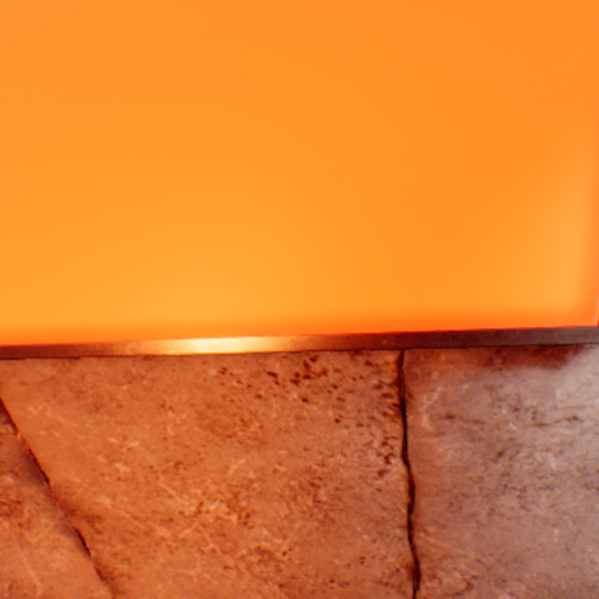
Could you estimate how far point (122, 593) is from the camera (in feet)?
11.1

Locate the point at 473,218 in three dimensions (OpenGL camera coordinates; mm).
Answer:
(535, 255, -1386)

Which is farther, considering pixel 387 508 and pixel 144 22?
pixel 387 508

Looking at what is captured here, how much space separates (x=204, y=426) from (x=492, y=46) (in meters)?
2.00

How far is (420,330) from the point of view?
5.41ft

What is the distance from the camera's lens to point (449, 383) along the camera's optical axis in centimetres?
196

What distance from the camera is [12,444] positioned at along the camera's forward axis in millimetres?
2616

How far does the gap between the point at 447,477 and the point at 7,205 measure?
2195mm

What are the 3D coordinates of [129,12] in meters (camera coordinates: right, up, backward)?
(-0.47, 0.79, -1.17)

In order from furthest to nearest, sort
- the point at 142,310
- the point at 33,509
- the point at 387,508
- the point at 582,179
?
the point at 33,509 → the point at 387,508 → the point at 142,310 → the point at 582,179

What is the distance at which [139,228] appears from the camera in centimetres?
156

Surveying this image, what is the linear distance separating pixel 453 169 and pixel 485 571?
2.32m

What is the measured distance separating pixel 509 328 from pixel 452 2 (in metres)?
1.05

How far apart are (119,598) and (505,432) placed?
9.48ft

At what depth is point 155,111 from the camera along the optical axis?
4.34ft

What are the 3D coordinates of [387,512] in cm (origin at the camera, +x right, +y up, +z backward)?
(45, -106, -249)

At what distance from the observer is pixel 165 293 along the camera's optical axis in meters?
1.71

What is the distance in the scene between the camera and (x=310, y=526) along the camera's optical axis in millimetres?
2642

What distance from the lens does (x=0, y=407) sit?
2442mm

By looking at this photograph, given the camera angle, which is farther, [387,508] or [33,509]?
[33,509]

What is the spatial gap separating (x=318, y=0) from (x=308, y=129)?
1.10 ft

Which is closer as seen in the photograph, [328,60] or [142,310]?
[328,60]

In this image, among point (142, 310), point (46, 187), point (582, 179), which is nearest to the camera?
point (582, 179)
